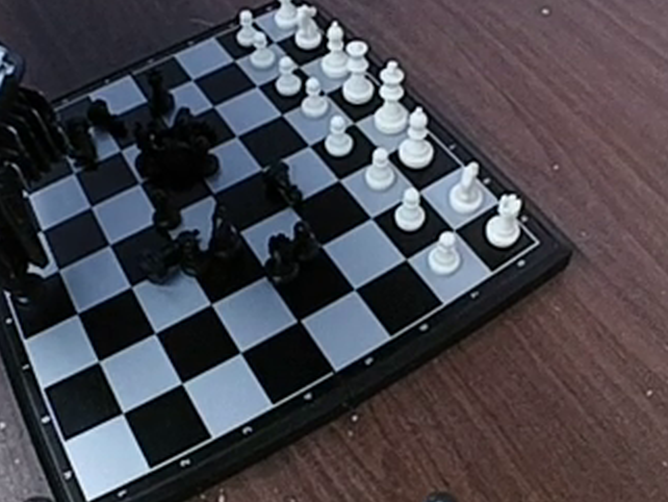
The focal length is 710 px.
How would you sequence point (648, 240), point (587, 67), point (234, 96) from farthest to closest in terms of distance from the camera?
point (587, 67) > point (234, 96) > point (648, 240)

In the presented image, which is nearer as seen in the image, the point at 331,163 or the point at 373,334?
the point at 373,334

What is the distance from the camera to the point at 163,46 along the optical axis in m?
0.492

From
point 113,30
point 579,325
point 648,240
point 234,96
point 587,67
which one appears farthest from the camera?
point 113,30

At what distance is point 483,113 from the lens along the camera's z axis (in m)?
0.441

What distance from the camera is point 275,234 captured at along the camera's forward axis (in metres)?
0.362

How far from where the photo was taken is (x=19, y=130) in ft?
0.695

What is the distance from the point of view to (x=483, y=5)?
1.658 feet

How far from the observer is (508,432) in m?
0.326

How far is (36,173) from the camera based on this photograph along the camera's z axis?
221mm

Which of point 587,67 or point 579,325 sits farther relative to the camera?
point 587,67

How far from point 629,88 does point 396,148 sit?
0.182m

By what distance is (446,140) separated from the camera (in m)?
0.407

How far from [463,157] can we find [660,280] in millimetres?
133

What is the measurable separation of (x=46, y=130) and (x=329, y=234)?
18.2 cm

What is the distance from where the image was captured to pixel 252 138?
0.413m

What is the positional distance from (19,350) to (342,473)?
6.77 inches

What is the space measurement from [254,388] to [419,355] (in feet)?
0.257

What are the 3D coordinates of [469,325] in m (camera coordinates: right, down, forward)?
(0.067, 0.037, 0.344)

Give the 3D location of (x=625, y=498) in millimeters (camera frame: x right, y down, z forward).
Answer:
(138, 118, 303)

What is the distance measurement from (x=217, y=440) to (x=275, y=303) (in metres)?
0.076

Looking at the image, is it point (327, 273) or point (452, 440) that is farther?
point (327, 273)

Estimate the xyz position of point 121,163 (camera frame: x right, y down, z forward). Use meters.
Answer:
(-0.126, -0.051, 0.406)
